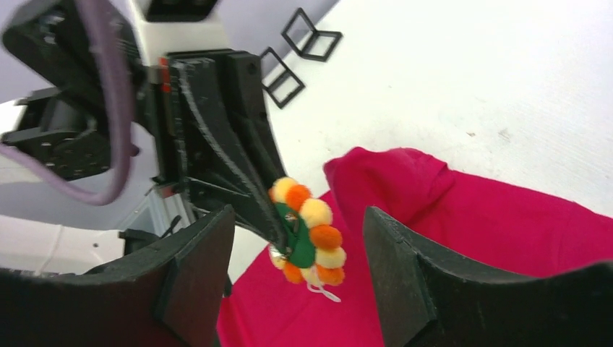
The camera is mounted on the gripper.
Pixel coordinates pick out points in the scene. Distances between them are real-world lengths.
| Distance (the point at (442,97), the point at (154,285)) | 18.7 in |
| the point at (486,191)–the point at (391,257) distance | 12.9 in |
| the point at (285,145) vs the point at (118,33) nearer | The point at (118,33) |
| nearest pick (the point at (391,257), the point at (348,34)) | The point at (391,257) |
| shallower of the point at (486,191) and the point at (154,285) | The point at (154,285) |
| sensor-to-point at (442,97) distance | 18.0 in |
